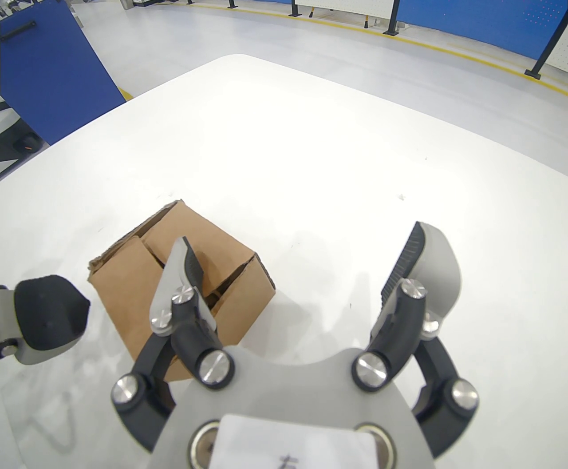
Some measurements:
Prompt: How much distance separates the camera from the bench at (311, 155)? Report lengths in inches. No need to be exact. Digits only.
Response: 12

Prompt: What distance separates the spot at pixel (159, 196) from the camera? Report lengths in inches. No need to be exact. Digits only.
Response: 10

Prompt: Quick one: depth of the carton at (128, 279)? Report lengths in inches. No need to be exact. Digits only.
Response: 5

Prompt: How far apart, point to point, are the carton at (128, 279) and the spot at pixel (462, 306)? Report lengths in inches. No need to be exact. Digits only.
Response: 10

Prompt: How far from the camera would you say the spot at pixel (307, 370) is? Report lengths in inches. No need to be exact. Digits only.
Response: 2

